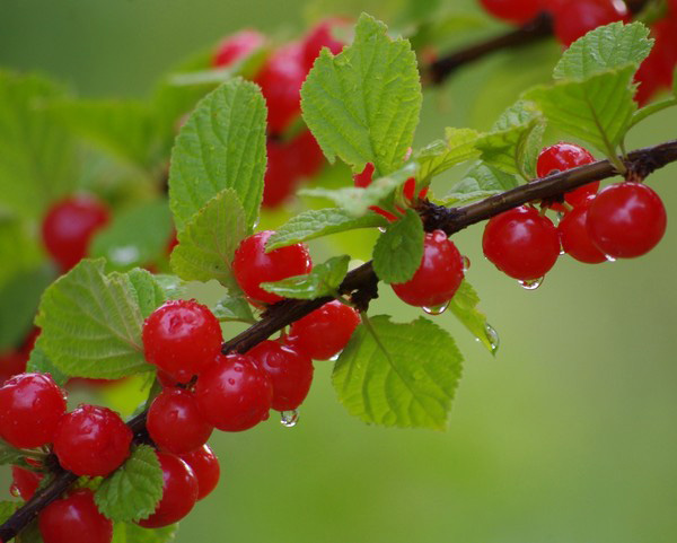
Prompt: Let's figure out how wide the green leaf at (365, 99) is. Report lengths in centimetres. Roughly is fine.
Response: I'd put it at 2 cm.

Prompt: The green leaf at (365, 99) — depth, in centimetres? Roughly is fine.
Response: Somewhere near 24 cm.

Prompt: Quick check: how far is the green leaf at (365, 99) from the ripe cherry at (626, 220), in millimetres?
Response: The distance is about 45 mm.

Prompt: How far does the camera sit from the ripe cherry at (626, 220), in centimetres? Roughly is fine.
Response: 23 cm or so.

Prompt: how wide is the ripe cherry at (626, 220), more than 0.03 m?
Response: No

